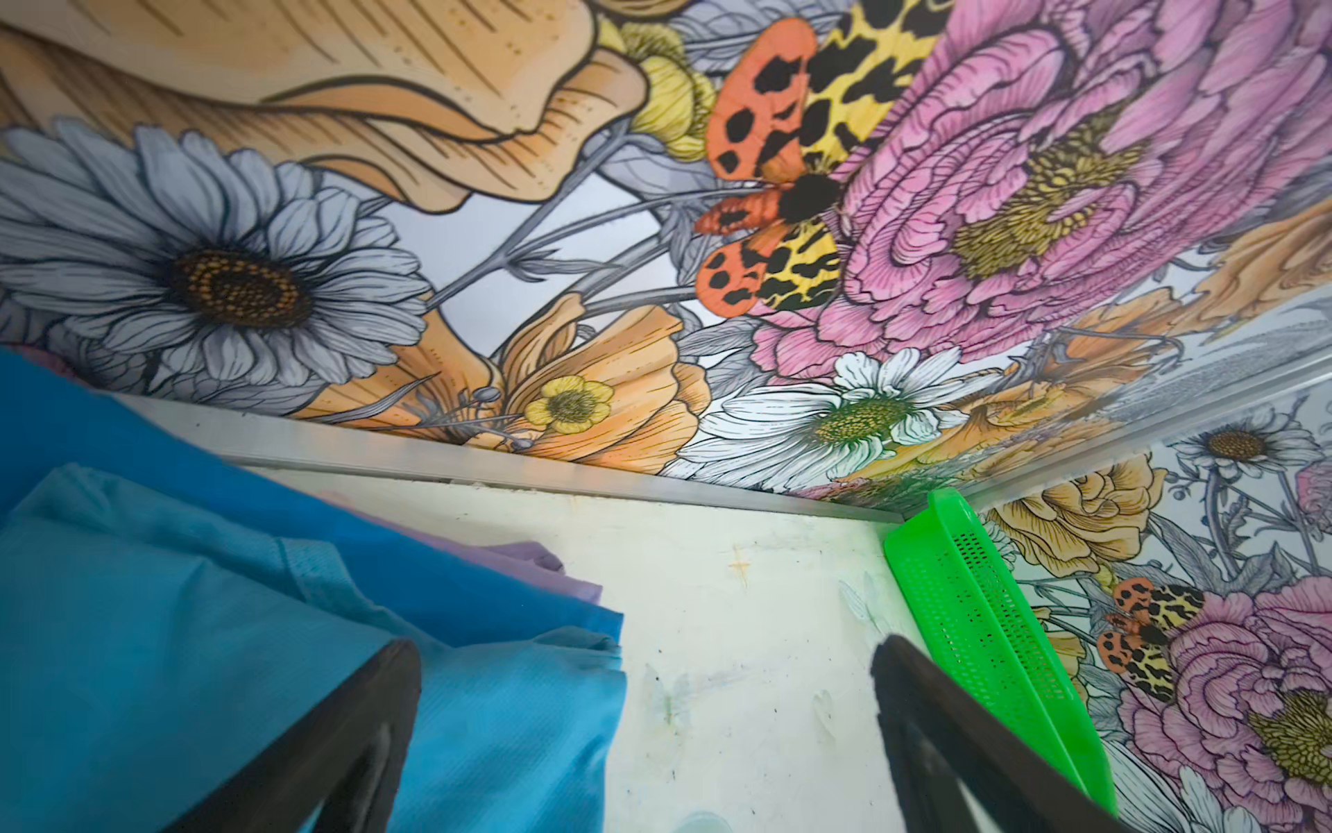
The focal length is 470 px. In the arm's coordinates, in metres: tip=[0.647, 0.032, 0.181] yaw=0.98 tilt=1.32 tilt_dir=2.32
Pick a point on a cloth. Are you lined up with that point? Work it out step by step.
Cloth: pixel (520, 704)
Going straight down, the gripper lands at: (450, 744)
Offset right in the picture ≈ 0.018 m
Offset up in the picture ≈ 0.012 m
Picture right, in the arm's axes = (cos(yaw), sin(yaw)) = (cos(0.98), sin(0.98)) = (0.557, 0.830)
Picture up, in the arm's axes = (-sin(yaw), cos(yaw)) = (-0.830, 0.557)
Move = offset right × picture right + offset up × picture up = 0.018 × (0.557, 0.830) + 0.012 × (-0.830, 0.557) = (0.000, 0.022) m
Target = tip + move = (0.647, 0.032) + (0.000, 0.022) = (0.647, 0.054) m
Distance to move = √(0.000² + 0.022²) = 0.022 m
Lined up (within 0.02 m)? 0.022 ≥ 0.02, so no
